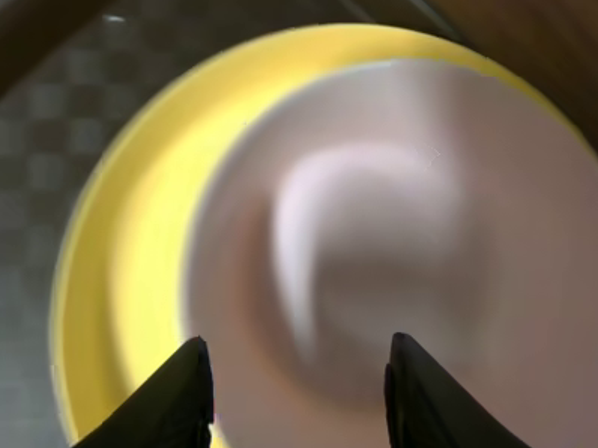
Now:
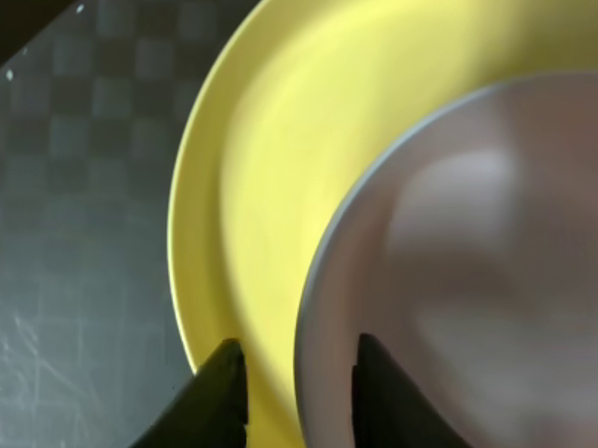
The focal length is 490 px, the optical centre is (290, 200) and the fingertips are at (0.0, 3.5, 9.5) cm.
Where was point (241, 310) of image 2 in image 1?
[126, 382]
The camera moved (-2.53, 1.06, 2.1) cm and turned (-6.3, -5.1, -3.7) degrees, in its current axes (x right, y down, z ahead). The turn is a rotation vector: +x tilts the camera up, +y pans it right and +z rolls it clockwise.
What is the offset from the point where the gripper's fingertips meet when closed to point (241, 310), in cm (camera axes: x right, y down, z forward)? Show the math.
Same point in image 1: (126, 382)
Lens distortion: small
Without the rotation = (126, 382) rotated by (6.3, 5.1, 3.7) degrees = (169, 310)
Disparity in x = 169 - 241 = -72 px
Pixels from centre = 169 - 290 = -121 px
Depth = (focal length * move right - pixels from centre * move ahead) / disparity = (490 * (-2.53) - (-121) * 2.1) / (-72) = (-1239.7 - (-254.1)) / (-72) = -985.6 / (-72) = 13.7 cm
Right of the camera = (x - centre x) * depth / focal length = (241 - 290) * 13.7 / 490 = -1.4 cm
Down from the camera = (y - centre y) * depth / focal length = (310 - 200) * 13.7 / 490 = 3.1 cm
From the fingertips = (right, down, depth) - fingertips = (-1.4, 3.1, 13.7) - (0.0, 3.5, 9.5) = (-1.4, -0.4, 4.2) cm
Is that point where the fingertips would close? no
